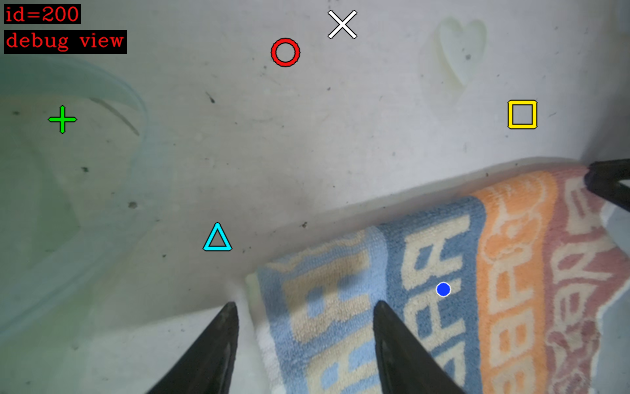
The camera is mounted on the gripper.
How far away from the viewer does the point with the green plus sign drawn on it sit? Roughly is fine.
8 cm

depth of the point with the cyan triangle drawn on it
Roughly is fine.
10 cm

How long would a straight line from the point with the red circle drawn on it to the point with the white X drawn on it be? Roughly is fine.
3 cm

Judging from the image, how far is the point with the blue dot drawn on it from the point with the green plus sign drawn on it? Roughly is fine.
19 cm

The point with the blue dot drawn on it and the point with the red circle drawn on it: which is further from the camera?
The point with the blue dot drawn on it

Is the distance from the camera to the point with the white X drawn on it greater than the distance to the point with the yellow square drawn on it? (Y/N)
N

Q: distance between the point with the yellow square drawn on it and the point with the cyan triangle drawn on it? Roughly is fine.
19 cm

